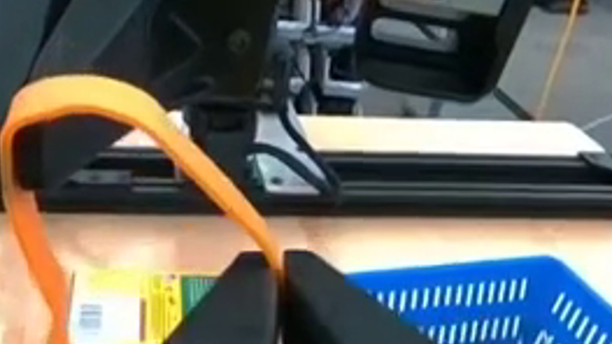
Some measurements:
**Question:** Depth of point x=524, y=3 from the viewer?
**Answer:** Estimated at 17.0 cm.

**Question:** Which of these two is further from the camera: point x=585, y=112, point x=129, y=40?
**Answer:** Point x=585, y=112 sits farther back.

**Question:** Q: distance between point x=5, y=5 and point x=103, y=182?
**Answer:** Best guess: 43.5 cm.

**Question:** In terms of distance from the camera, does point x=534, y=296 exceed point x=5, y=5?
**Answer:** Yes.

